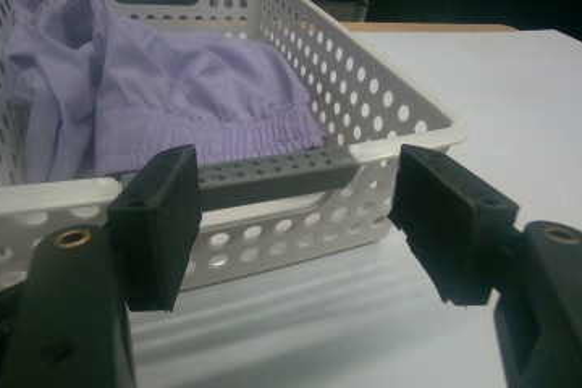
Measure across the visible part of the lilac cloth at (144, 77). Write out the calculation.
Real size ≈ 17.6 cm
Opposite edges: (12, 93), (285, 61)
Size in pixels = √((285 - 12)² + (93 - 61)²) = 275 px
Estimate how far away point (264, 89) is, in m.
0.255
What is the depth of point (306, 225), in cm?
16.5
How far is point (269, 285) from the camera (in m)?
0.180
